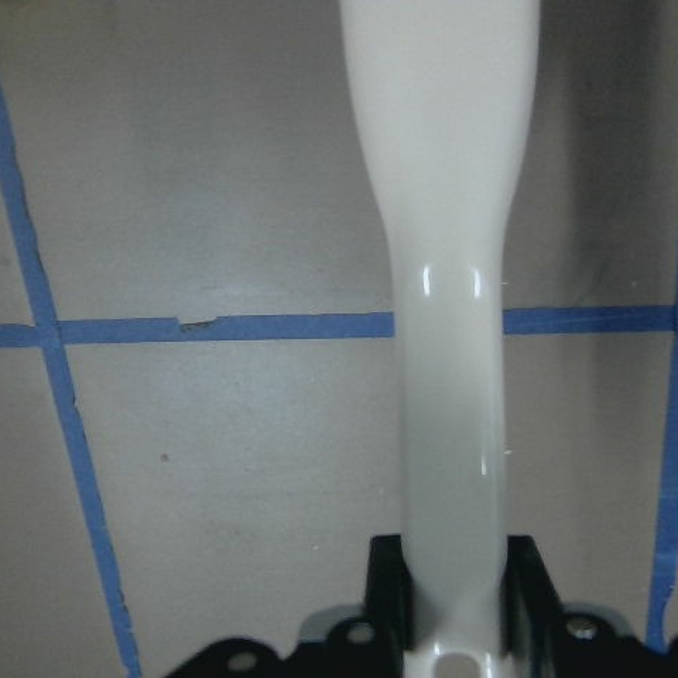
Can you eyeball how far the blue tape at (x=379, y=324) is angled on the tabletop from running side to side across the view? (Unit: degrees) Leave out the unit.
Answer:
5
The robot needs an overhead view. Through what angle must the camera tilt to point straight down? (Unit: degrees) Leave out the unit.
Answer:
23
